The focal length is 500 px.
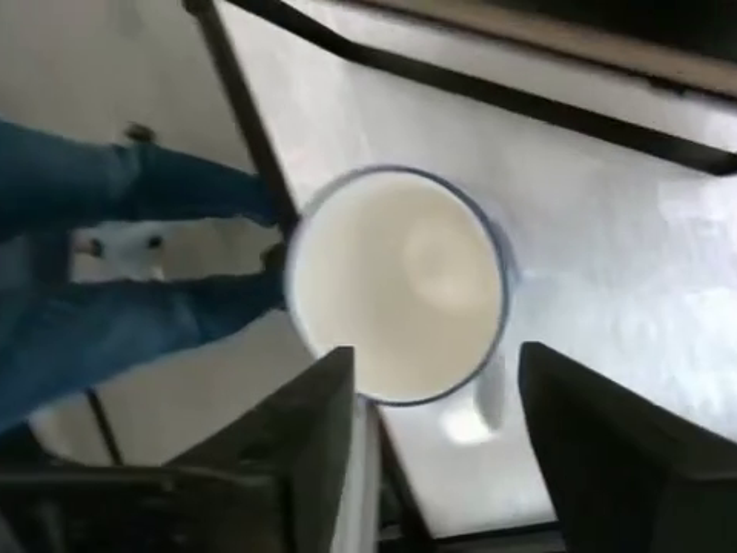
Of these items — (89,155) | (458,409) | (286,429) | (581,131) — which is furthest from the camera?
(89,155)

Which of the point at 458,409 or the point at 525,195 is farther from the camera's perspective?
the point at 458,409

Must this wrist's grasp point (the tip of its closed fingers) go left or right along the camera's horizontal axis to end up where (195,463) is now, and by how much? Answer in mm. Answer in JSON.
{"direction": "left", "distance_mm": 34}

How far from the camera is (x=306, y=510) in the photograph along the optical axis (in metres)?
0.067

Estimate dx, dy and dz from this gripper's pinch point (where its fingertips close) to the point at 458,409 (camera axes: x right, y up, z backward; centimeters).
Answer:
(3.9, -5.9, -18.3)

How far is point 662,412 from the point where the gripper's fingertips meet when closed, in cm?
4.8

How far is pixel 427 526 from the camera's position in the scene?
31.6 centimetres

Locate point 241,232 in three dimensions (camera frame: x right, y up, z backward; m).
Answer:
(-0.322, 0.111, -1.282)

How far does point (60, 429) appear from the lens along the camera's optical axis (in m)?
1.881

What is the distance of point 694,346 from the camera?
226mm

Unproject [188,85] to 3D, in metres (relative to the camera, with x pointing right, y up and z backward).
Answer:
(-0.473, 0.502, -1.317)

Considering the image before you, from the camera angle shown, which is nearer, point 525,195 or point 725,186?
point 725,186

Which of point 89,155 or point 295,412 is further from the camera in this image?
point 89,155

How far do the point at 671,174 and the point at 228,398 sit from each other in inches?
54.33

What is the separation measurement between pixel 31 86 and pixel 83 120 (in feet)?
0.927

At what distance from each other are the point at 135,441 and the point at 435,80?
177.3 centimetres

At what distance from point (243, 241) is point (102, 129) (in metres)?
0.631

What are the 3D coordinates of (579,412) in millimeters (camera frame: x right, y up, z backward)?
(33, -21, -76)

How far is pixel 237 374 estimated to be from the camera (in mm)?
1393

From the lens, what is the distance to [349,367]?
0.093 metres

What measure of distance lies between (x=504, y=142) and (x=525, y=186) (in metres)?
0.026

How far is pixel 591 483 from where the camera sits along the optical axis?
73mm

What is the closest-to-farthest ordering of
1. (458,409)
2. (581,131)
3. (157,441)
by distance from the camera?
(581,131)
(458,409)
(157,441)

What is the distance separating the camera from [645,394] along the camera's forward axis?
0.790 ft

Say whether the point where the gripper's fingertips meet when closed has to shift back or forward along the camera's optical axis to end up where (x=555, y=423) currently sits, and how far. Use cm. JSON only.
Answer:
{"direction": "back", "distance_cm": 2.3}

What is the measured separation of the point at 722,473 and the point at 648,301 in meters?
0.205

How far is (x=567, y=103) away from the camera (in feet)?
0.773
